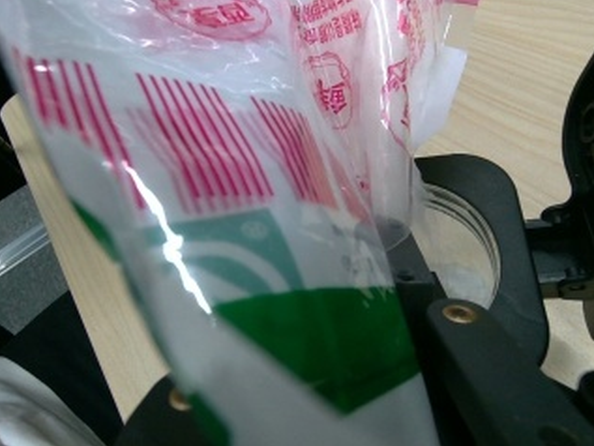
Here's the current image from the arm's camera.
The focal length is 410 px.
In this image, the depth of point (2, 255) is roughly 1.307 m.
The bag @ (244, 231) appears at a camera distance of 0.058 m.
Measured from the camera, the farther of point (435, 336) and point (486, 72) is point (486, 72).
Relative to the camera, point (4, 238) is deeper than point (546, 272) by 1.248 m.
